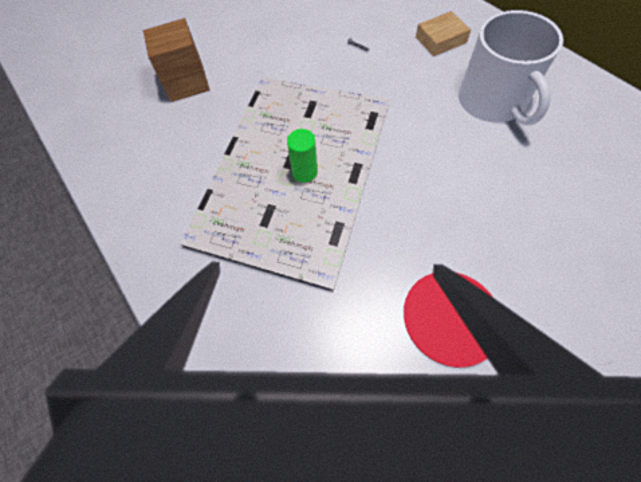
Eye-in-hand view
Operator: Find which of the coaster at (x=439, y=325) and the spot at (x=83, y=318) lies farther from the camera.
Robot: The spot at (x=83, y=318)
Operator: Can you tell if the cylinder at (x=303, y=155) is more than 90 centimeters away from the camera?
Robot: No
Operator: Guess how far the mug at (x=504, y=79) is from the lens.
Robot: 42 centimeters
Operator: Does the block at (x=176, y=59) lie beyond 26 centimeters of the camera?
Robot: Yes
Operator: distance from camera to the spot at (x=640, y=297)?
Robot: 39 centimeters
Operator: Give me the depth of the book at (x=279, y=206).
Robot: 44 centimeters
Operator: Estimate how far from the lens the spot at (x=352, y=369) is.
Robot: 38 centimeters
